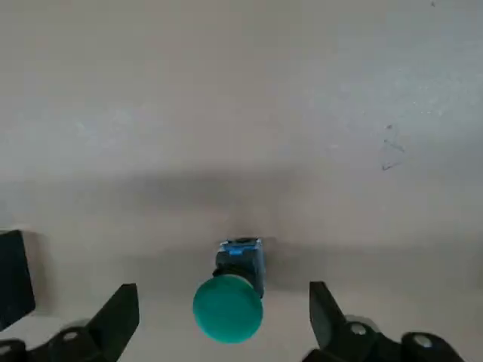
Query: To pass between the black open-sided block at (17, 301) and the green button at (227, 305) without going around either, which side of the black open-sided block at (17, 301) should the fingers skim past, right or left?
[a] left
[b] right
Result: b
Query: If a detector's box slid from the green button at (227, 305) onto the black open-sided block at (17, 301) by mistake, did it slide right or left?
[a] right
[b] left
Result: b
